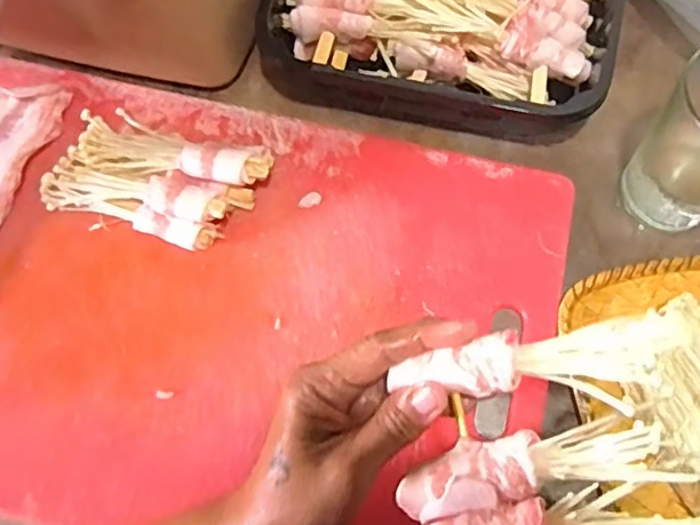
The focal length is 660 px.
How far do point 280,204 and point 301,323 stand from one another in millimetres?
81

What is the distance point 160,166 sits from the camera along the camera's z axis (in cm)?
43.3

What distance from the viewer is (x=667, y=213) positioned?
0.404 meters

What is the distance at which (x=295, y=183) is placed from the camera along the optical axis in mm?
446

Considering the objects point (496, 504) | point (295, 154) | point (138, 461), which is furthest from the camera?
point (295, 154)

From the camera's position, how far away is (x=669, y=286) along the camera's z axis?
1.333 feet

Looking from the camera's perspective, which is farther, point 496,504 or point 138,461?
point 138,461

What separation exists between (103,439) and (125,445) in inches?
0.51

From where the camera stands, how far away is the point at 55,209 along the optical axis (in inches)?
17.71

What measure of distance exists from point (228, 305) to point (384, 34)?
0.682ft

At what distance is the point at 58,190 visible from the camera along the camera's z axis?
0.449m

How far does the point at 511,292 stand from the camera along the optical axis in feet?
1.358

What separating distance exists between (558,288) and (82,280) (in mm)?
299

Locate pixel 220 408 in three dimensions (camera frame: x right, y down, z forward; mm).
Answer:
(-73, 83, 411)

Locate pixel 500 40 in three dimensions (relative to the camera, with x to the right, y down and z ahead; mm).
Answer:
(102, -149, 417)

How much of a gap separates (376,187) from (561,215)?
0.409 feet

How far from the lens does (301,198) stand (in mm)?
443

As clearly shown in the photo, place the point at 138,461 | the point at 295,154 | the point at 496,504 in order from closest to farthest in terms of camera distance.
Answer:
the point at 496,504
the point at 138,461
the point at 295,154

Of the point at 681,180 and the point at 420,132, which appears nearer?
the point at 681,180

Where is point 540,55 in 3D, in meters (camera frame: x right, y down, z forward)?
(0.129, -0.140, 0.417)

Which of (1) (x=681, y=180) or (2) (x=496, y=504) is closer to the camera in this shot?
(2) (x=496, y=504)

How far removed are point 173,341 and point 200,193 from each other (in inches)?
3.59

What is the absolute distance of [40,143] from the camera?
18.26 inches
